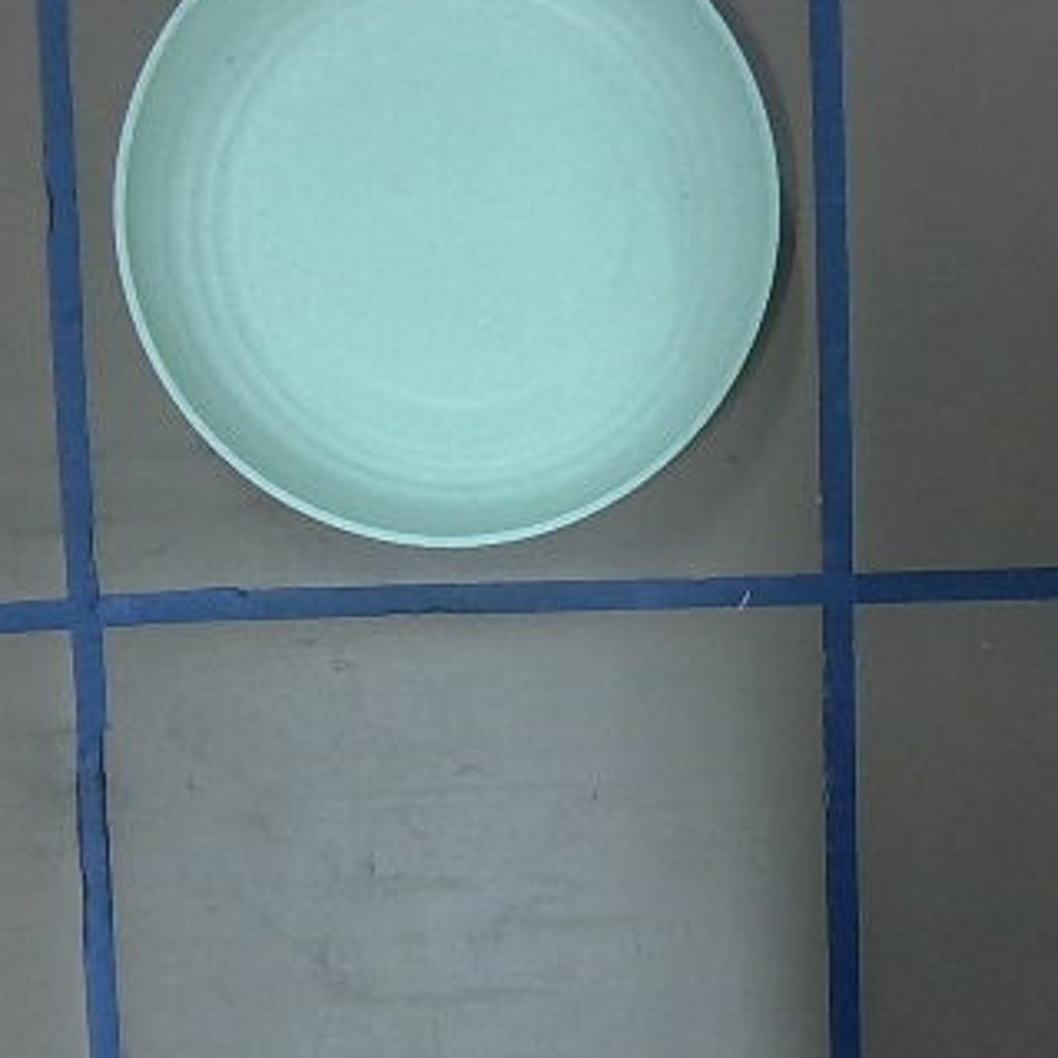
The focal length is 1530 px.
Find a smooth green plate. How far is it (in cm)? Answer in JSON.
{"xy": [452, 187], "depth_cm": 48.1}
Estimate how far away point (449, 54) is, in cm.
47.8
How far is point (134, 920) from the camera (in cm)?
50.2
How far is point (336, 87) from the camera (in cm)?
47.9
